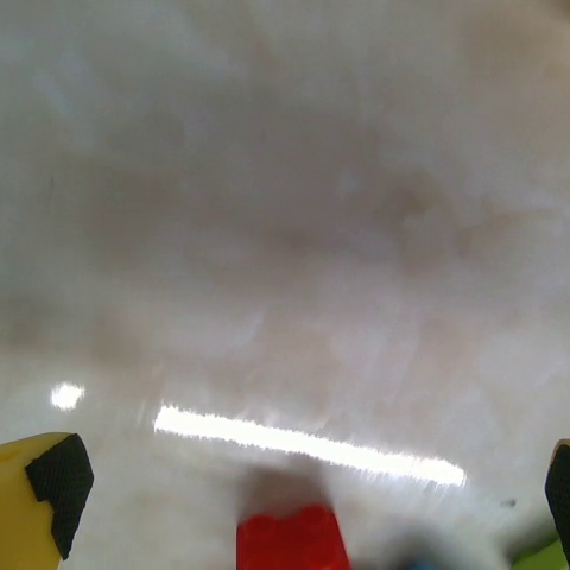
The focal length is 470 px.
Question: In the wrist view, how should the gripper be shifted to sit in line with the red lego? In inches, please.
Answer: Left by 0.3 inches / down by 2.0 inches

